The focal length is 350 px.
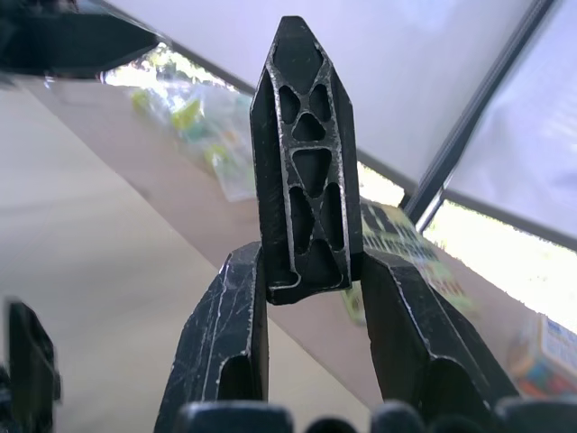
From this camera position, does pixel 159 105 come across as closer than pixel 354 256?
No

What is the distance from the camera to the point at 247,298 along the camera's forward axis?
0.069m

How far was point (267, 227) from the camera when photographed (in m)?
0.092

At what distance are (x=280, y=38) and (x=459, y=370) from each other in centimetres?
8.8

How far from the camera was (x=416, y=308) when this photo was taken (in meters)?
0.068

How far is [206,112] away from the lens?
595mm

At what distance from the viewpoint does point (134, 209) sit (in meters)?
0.395

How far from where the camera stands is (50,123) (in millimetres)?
488

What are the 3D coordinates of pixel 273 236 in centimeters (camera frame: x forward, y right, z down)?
(9.1, -0.4, 0.5)

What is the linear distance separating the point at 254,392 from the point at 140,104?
0.583 meters

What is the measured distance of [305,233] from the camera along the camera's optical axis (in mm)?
91

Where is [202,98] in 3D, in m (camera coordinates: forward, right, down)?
(0.638, -0.156, -0.212)

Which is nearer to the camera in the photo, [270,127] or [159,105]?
[270,127]

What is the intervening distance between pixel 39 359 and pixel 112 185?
0.978ft

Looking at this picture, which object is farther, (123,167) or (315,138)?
(123,167)

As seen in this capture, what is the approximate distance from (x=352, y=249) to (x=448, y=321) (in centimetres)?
3.2

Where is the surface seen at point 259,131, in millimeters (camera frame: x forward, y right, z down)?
(94, -8, -23)

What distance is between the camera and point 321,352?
0.317m

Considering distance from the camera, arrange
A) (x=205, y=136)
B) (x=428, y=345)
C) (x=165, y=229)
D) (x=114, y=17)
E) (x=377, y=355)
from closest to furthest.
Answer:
(x=428, y=345) < (x=377, y=355) < (x=114, y=17) < (x=165, y=229) < (x=205, y=136)

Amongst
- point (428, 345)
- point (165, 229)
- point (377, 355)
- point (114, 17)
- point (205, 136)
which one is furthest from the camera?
point (205, 136)

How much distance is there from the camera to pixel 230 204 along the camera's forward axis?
461 mm

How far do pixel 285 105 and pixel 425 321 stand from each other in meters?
0.062
